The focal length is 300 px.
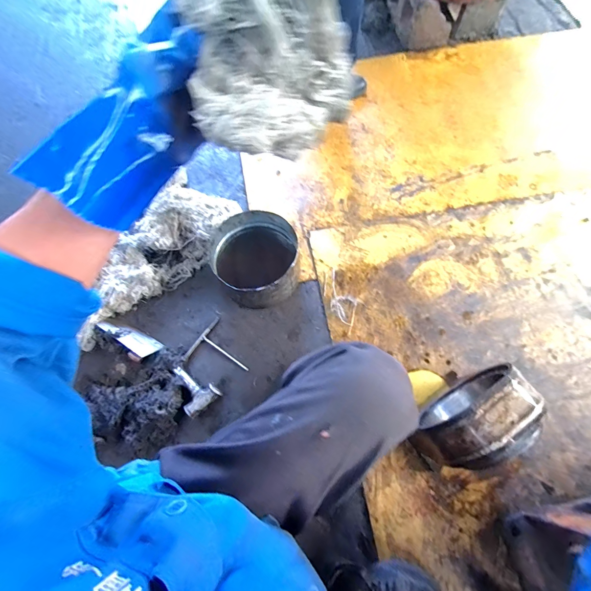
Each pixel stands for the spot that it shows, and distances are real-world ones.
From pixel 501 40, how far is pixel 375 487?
2.04 m

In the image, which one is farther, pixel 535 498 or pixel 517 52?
pixel 517 52

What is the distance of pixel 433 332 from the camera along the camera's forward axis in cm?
90.6

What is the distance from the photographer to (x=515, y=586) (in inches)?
27.27

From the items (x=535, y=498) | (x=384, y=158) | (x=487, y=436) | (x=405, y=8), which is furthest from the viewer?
(x=405, y=8)

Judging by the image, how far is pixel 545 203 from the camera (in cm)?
109.3

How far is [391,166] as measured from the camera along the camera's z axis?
1.16m

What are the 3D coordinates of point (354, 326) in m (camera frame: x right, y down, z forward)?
(0.180, 0.093, 0.910)

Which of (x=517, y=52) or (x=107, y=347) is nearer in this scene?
(x=107, y=347)

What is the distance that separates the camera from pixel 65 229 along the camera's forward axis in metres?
0.27

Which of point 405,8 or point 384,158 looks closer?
point 384,158

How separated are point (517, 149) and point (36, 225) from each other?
152.3 cm

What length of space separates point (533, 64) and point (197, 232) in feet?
5.87

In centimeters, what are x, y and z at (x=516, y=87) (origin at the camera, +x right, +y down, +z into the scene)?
(103.0, -96.8, 139.9)

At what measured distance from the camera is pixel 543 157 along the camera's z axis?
1.17m

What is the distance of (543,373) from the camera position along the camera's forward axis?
86.9 cm

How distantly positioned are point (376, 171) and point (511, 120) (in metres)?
0.69

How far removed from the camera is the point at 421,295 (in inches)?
37.46

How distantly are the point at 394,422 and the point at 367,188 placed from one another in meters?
0.98

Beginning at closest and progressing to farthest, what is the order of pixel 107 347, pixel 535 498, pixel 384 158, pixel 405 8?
1. pixel 535 498
2. pixel 107 347
3. pixel 384 158
4. pixel 405 8

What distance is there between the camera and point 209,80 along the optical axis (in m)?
0.21

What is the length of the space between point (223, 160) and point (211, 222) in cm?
35.7

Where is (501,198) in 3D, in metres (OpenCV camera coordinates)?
(0.757, -0.355, 1.101)
